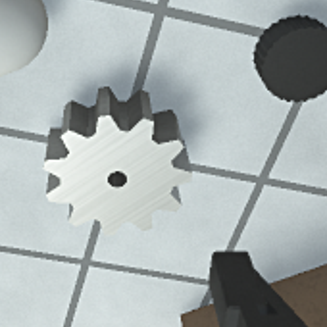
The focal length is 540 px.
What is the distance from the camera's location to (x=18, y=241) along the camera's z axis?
0.223 meters

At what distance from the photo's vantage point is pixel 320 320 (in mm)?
227

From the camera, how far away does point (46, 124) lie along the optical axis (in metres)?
0.193

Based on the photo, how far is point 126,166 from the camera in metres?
0.182

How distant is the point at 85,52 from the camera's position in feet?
0.586
